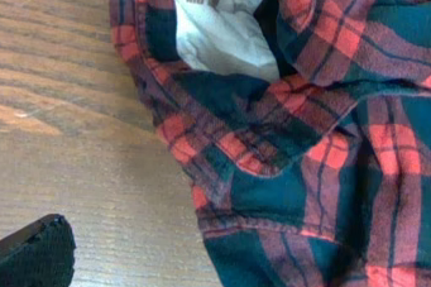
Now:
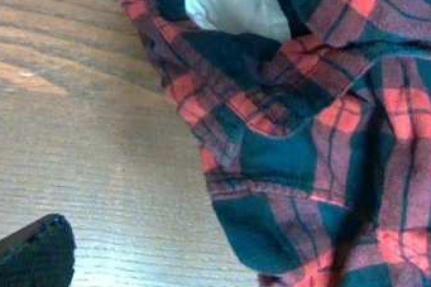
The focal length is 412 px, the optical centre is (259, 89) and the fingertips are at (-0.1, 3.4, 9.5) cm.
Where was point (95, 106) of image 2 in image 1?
[88, 146]
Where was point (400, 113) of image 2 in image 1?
[385, 149]
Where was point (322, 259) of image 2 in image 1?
out of view
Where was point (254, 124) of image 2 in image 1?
[243, 164]
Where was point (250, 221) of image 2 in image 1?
[241, 258]
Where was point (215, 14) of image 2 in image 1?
[206, 54]
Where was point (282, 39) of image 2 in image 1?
[270, 79]
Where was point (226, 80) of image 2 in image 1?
[215, 121]
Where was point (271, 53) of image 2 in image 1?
[259, 93]
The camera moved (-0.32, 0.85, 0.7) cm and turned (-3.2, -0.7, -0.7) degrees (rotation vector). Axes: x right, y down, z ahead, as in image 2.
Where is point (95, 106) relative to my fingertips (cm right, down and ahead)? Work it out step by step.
Match in image 1: (88, 146)
Lens distortion: small
Without the rotation = (88, 146) rotated by (3.2, 0.7, 0.7) degrees = (94, 120)
Shift in y = 120 - 106 = 14 px
Pixels from centre = 120 - 89 = 31 px
Depth = (focal length * move down - pixels from centre * move ahead) / shift = (412 * 0.85 - 31 * 0.7) / 14 = (350.2 - 21.7) / 14 = 328.5 / 14 = 23.5 cm
Right of the camera = (x - centre x) * depth / focal length = (95 - 259) * 23.5 / 412 = -9.4 cm
Down from the camera = (y - centre y) * depth / focal length = (106 - 89) * 23.5 / 412 = 1.0 cm
From the fingertips = (right, down, depth) - fingertips = (-9.4, 1.0, 23.5) - (-0.1, 3.4, 9.5) = (-9.3, -2.4, 14.0) cm
If I closed now, would that point be between the fingertips? no
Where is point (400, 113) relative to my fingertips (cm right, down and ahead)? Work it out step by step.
Match in image 1: (385, 149)
Lens distortion: small
Without the rotation = (385, 149) rotated by (3.2, 0.7, 0.7) degrees = (389, 127)
Shift in y = 127 - 113 = 14 px
Pixels from centre = 127 - 89 = 38 px
Depth = (focal length * move down - pixels from centre * move ahead) / shift = (412 * 0.85 - 38 * 0.7) / 14 = (350.2 - 26.6) / 14 = 323.6 / 14 = 23.1 cm
Right of the camera = (x - centre x) * depth / focal length = (400 - 259) * 23.1 / 412 = 7.9 cm
Down from the camera = (y - centre y) * depth / focal length = (113 - 89) * 23.1 / 412 = 1.3 cm
From the fingertips = (right, down, depth) - fingertips = (7.9, 1.3, 23.1) - (-0.1, 3.4, 9.5) = (8.0, -2.1, 13.6) cm
If I closed now, would that point be between the fingertips? no
